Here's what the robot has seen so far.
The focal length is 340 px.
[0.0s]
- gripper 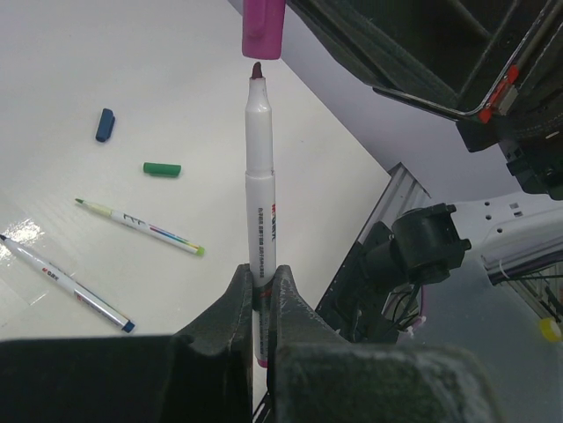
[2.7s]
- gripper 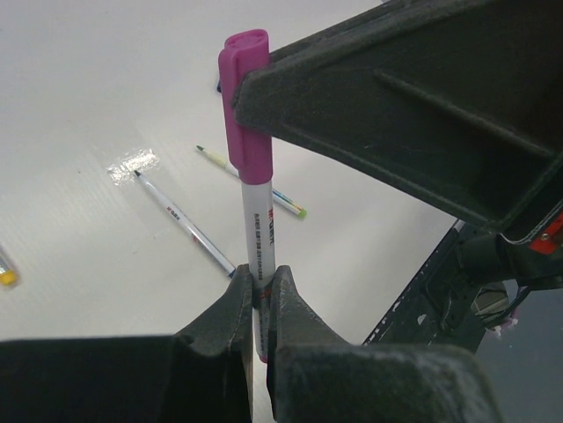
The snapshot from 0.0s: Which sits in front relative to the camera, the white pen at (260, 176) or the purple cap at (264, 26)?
purple cap
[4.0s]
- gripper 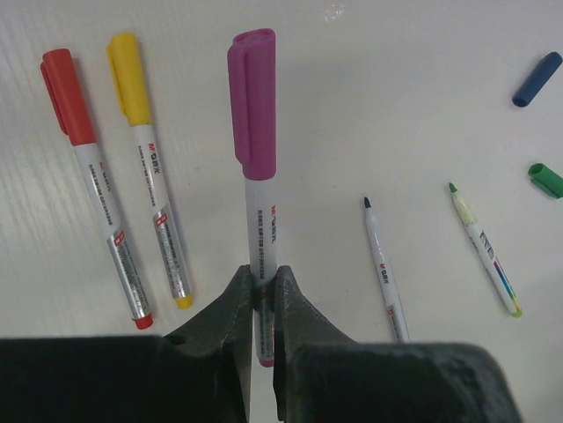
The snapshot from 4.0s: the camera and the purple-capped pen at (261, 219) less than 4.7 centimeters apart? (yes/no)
no
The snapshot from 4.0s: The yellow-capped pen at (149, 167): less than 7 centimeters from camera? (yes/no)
no
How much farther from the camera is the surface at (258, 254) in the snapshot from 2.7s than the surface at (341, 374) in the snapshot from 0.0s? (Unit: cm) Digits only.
9.1
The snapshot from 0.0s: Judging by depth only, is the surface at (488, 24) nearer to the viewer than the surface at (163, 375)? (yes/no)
no
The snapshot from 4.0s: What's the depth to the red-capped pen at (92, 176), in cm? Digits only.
16.2
